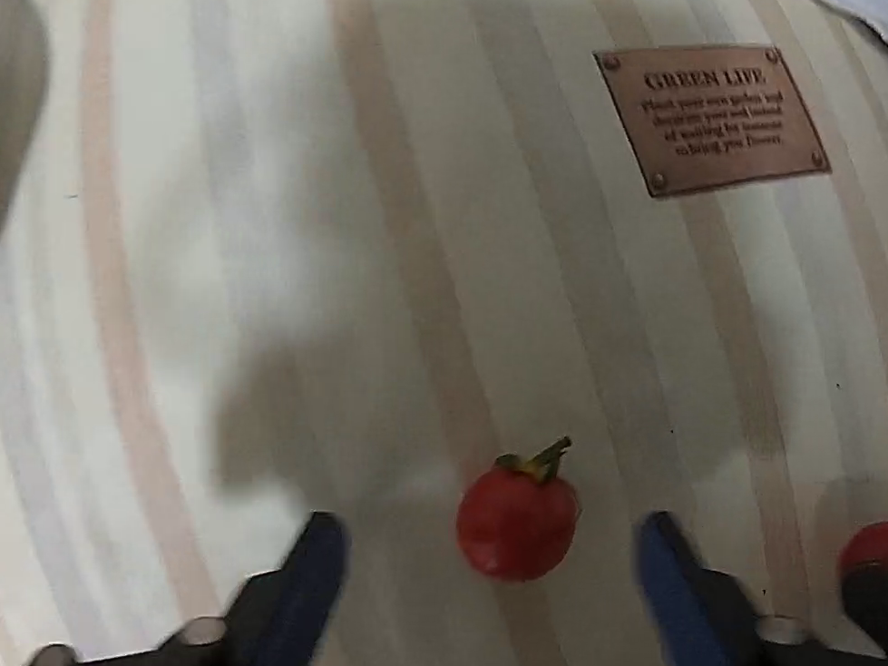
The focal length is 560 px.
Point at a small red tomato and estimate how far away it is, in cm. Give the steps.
Position in the image: (517, 517)
Opposite edges: (509, 455), (525, 580)
Apparent size = √((525 − 509)² + (580 − 455)²) = 126 px
True size ≈ 2.9 cm
Depth = focal length × true size ÷ apparent size = 560 × 2.9 ÷ 126 = 12.9 cm
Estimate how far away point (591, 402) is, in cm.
13.2
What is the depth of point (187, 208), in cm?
12.4
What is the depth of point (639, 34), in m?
0.137
